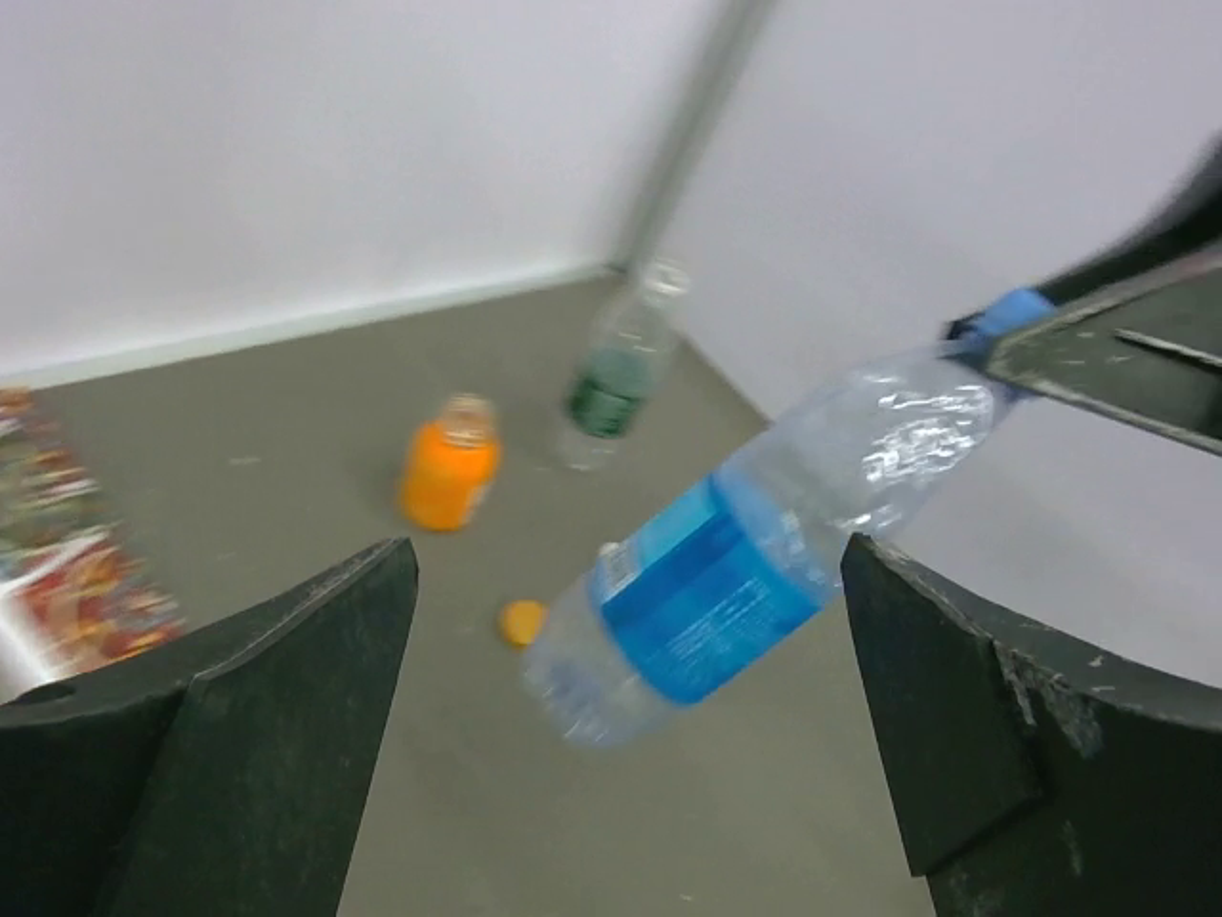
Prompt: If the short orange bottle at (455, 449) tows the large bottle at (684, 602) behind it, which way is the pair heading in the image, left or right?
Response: left

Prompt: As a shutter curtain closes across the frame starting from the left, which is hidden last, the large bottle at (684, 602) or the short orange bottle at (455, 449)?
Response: the large bottle

